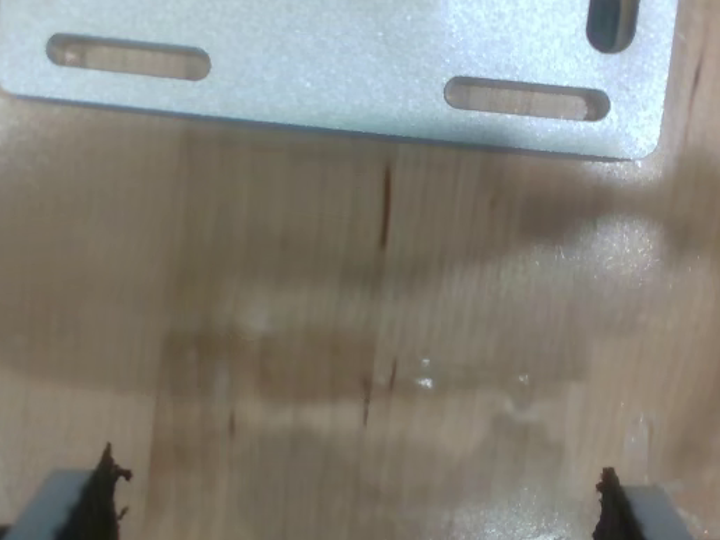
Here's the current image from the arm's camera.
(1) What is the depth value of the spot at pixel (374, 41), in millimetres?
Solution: 162 millimetres
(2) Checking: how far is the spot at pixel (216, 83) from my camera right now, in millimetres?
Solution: 162 millimetres
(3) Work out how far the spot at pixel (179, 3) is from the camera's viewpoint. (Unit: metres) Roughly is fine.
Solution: 0.16 metres
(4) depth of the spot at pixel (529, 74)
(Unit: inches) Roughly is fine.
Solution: 6 inches
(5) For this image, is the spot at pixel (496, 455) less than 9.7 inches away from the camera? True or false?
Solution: true
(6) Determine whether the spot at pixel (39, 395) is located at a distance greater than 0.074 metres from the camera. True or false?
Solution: true
